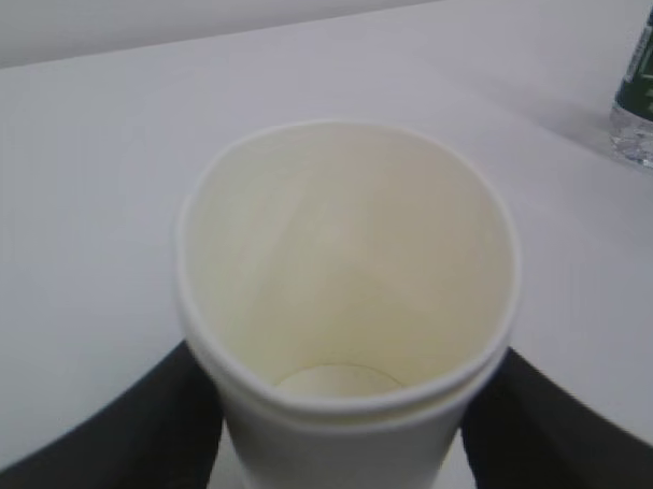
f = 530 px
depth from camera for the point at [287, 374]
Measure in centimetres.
15.9 centimetres

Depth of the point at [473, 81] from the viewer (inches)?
14.6 inches

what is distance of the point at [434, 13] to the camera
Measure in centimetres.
51.2 centimetres

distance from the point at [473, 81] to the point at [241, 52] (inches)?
6.7 inches

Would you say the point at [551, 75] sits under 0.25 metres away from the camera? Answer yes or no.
No

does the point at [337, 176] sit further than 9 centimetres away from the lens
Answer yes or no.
Yes

